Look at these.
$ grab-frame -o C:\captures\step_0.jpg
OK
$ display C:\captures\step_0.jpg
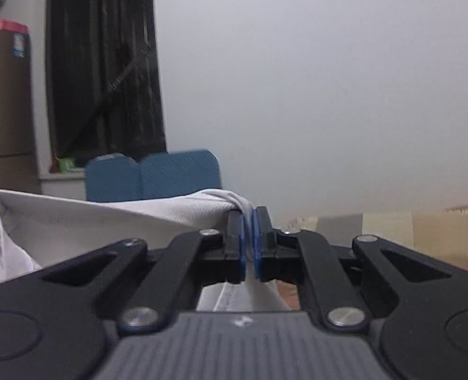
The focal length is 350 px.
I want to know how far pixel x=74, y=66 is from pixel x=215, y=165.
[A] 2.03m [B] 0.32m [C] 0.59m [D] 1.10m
[D]
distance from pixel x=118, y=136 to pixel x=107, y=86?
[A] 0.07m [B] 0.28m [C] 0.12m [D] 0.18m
[B]
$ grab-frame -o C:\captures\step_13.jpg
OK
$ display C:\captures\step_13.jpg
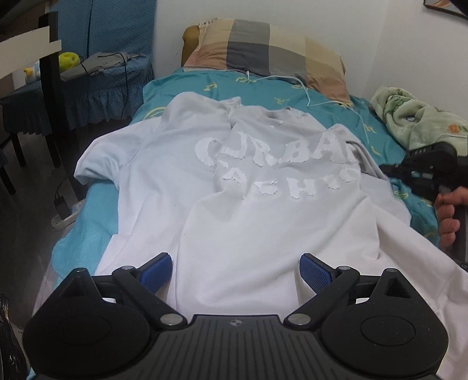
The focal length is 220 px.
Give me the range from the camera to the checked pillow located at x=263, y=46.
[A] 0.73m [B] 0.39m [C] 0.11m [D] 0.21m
[A]
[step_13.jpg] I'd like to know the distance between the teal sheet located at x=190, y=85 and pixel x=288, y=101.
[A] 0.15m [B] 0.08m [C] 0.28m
[C]
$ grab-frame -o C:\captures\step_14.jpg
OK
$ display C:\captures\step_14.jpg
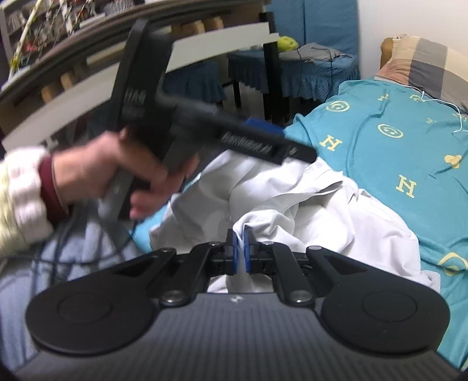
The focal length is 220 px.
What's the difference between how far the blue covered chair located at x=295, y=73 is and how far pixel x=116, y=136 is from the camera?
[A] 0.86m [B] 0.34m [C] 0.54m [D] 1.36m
[A]
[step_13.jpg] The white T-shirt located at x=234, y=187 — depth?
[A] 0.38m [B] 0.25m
[B]
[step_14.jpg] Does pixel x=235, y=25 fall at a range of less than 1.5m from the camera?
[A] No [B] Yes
[B]
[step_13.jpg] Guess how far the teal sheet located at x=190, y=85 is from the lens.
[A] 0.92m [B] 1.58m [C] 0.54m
[C]
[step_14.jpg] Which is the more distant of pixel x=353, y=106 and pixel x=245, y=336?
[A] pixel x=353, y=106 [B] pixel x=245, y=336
[A]
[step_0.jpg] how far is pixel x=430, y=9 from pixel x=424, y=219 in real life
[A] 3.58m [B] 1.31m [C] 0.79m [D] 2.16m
[C]
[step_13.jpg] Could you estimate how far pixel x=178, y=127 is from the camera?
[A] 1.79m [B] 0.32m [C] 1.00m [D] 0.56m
[B]
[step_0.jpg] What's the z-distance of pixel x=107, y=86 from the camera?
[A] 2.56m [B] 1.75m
[B]
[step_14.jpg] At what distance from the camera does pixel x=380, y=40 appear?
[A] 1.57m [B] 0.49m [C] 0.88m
[C]
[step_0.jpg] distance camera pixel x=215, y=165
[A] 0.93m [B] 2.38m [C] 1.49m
[C]
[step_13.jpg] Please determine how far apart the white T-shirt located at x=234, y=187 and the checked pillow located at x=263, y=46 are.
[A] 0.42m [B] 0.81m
[B]
